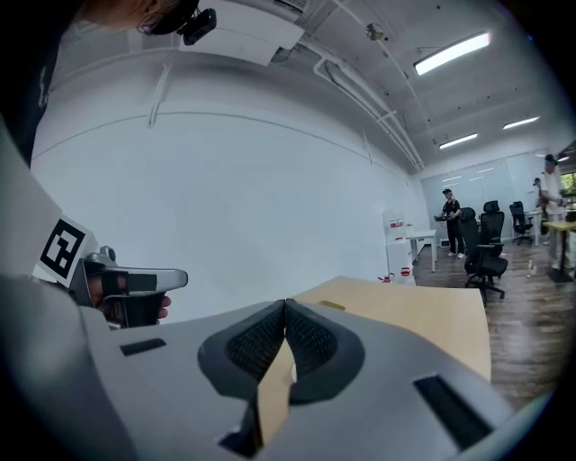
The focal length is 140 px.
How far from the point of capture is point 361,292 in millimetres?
730

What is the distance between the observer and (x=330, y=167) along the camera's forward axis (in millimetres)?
1189

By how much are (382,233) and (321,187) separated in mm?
1193

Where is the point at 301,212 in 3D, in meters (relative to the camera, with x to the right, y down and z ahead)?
(0.096, -0.136, 0.961)

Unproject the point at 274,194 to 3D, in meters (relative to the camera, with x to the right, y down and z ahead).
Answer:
(-0.088, -0.235, 0.863)

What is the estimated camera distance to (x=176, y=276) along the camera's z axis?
0.14m

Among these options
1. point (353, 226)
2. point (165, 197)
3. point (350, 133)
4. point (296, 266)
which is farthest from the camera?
point (350, 133)

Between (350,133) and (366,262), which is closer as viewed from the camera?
(366,262)

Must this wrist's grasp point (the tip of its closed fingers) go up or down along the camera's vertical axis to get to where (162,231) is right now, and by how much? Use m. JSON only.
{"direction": "up", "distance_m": 0.049}

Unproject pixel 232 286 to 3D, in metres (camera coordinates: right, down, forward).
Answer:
(-0.304, 0.303, 0.679)

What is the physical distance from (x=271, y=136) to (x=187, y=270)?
1.03 metres

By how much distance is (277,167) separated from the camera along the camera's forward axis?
2.935ft

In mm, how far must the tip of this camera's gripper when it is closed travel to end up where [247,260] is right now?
678

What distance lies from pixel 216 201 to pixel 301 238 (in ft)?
1.93

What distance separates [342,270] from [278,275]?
0.62 m

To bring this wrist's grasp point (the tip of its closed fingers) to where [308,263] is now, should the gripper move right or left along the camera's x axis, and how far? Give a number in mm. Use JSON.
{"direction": "right", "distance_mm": 147}

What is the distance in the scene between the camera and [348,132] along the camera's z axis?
4.918ft

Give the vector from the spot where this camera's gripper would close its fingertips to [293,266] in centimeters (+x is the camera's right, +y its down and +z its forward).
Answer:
(4.2, 18.0, 77.9)

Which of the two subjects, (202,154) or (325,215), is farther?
(325,215)

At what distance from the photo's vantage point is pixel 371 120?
2.09 metres

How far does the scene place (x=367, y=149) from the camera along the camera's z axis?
5.622 feet

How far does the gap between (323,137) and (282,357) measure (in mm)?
1654

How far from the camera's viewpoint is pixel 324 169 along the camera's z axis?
1.14 metres

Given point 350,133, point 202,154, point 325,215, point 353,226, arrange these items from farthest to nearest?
point 350,133
point 353,226
point 325,215
point 202,154

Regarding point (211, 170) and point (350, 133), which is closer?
point (211, 170)

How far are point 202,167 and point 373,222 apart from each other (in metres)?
1.77

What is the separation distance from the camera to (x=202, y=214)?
0.64 metres
